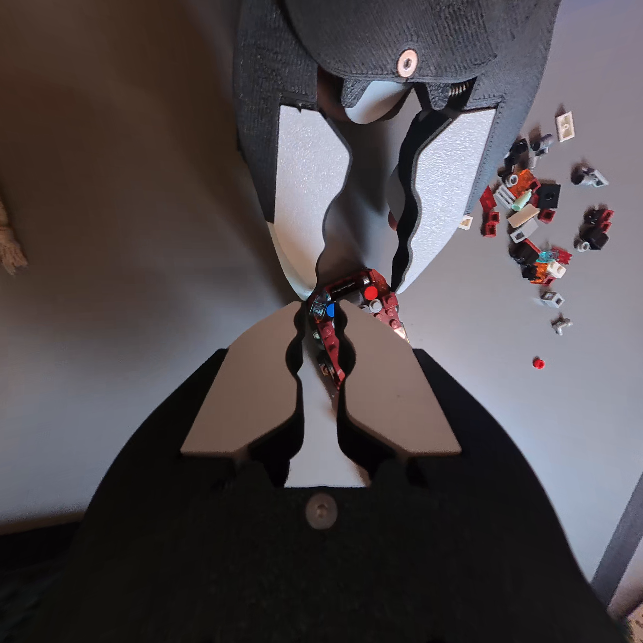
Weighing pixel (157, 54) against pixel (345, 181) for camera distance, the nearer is pixel (345, 181).
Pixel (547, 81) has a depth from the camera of 0.178 m.
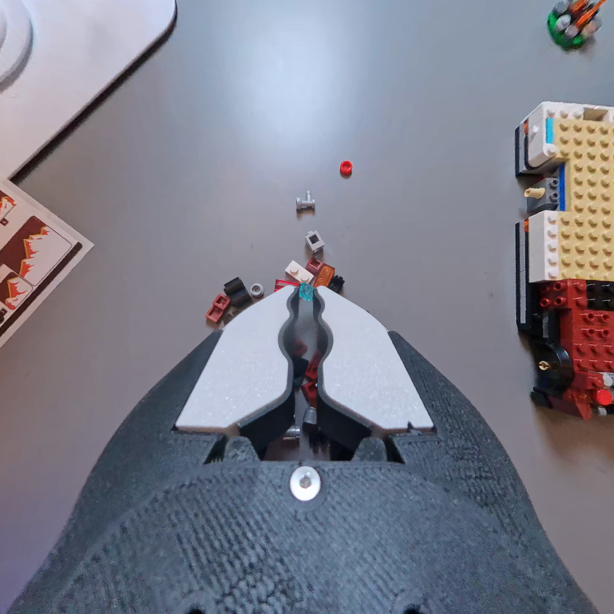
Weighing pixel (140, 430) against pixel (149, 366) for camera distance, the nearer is pixel (140, 430).
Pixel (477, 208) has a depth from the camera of 0.167 m.
